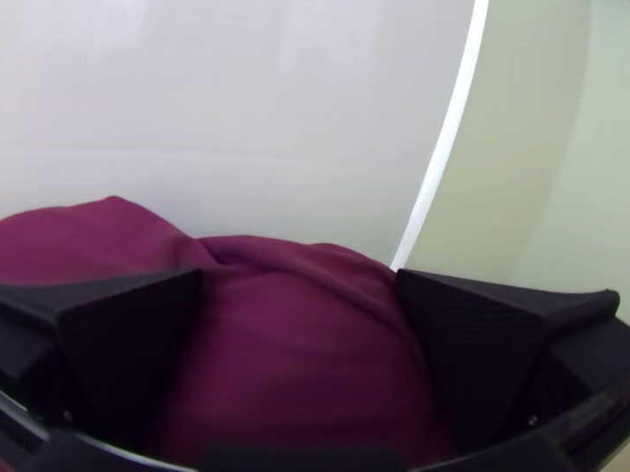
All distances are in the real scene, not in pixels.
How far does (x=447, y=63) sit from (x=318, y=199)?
299 mm

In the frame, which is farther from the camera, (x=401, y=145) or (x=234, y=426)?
(x=401, y=145)

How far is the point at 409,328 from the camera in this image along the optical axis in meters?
0.094

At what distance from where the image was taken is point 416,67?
1.180 ft

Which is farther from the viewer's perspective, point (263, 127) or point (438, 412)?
point (263, 127)

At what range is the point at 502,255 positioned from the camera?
83.3 centimetres

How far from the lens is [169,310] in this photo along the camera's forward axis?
77mm

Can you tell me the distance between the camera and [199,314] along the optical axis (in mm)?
93

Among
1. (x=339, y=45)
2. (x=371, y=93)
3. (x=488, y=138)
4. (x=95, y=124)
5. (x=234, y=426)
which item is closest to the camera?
(x=234, y=426)

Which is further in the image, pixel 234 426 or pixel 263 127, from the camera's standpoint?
pixel 263 127

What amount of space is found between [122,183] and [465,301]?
1.066 ft

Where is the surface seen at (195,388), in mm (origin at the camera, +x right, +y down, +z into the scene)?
(-34, 45, 74)

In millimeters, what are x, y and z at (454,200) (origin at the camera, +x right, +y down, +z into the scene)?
(264, -61, 522)

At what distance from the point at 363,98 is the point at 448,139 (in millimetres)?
183

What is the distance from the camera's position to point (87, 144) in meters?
0.231

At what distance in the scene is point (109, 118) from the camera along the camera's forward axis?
230 millimetres

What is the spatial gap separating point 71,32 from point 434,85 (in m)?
0.479

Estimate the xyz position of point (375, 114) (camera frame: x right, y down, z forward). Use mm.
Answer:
(83, -160, 373)

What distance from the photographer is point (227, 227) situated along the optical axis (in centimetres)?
35.5

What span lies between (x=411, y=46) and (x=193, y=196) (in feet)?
1.139

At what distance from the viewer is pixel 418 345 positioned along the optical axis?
0.292 feet

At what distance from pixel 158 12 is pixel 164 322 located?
28.3cm

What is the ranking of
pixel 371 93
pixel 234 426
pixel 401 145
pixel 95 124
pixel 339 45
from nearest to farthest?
pixel 234 426, pixel 95 124, pixel 339 45, pixel 371 93, pixel 401 145
